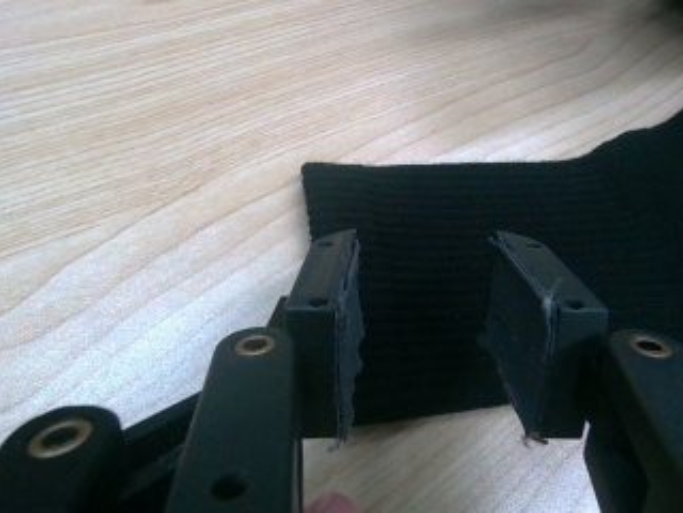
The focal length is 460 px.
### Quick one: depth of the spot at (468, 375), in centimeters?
That's 11.4 centimeters.

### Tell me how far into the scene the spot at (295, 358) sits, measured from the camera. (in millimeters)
It's 69 millimeters away.

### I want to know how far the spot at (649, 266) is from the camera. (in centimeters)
12.8 centimeters or so.

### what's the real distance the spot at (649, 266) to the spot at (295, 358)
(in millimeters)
About 114 millimeters, straight-line.

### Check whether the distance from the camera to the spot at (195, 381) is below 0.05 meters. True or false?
False.

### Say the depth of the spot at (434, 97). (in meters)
0.164 meters, roughly.

